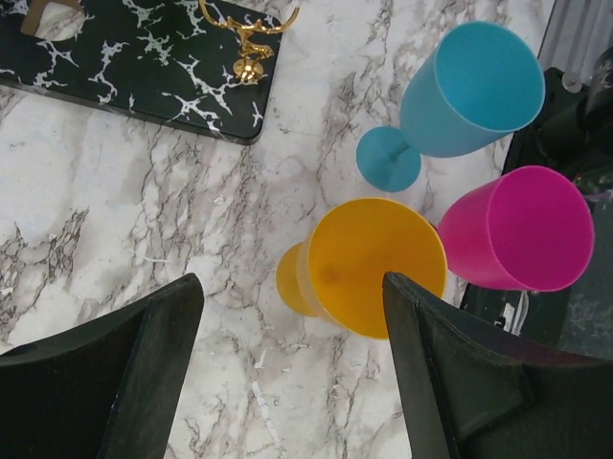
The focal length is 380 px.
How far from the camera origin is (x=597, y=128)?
1.183ft

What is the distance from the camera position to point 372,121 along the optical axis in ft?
1.35

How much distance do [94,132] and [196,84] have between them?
10.5cm

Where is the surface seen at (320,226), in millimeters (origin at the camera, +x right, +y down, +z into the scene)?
(6, -5, 219)

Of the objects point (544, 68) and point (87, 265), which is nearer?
point (87, 265)

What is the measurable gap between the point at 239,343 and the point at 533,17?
1.797 feet

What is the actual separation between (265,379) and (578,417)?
327mm

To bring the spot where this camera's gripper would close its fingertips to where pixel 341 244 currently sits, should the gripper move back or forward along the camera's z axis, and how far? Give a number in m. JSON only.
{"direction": "forward", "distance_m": 0.104}

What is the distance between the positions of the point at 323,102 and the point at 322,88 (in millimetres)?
17

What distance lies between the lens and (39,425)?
6.0 centimetres

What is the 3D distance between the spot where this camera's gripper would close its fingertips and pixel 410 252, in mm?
116

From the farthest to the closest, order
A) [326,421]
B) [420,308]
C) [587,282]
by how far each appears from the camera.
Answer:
[587,282]
[326,421]
[420,308]

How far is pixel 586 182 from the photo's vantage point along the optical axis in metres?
0.46

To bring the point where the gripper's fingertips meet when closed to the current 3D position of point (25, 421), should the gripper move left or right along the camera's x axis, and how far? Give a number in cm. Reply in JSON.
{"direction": "left", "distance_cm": 3.7}

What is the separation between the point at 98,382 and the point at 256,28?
0.31 m

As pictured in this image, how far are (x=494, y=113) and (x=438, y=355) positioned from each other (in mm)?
261

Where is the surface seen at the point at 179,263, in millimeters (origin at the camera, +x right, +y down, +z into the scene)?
(-120, 27, 346)

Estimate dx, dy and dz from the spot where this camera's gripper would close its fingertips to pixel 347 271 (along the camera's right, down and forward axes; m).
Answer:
(0.034, 0.008, 0.118)

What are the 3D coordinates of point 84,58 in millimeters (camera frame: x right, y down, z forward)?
(-205, -160, 337)

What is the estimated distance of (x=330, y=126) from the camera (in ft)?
1.31

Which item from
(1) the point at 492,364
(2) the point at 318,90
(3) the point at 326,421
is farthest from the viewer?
(2) the point at 318,90

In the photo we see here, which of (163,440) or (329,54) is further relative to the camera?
(329,54)

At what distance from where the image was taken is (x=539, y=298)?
419mm

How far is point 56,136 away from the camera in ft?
1.11

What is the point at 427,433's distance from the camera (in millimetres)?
97

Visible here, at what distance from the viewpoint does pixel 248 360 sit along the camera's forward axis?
13.61 inches

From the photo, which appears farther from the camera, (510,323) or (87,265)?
(510,323)
